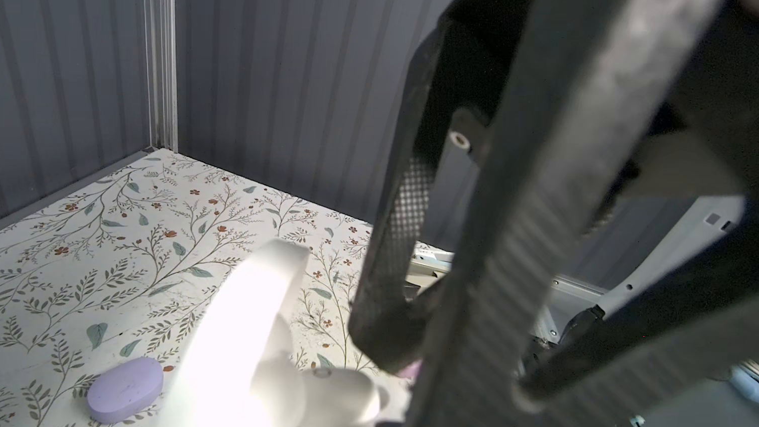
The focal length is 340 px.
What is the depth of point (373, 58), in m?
0.583
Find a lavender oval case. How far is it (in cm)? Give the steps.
Location: (122, 392)
Endpoints: (114, 367), (137, 412)
Span in pixels = √((137 − 114)² + (412 − 367)²) = 51 px
True span ≈ 4.4 cm
Depth = focal length × true span ÷ span in pixels = 340 × 4.4 ÷ 51 = 29.3 cm
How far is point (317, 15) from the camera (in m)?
0.571
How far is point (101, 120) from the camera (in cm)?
58.3
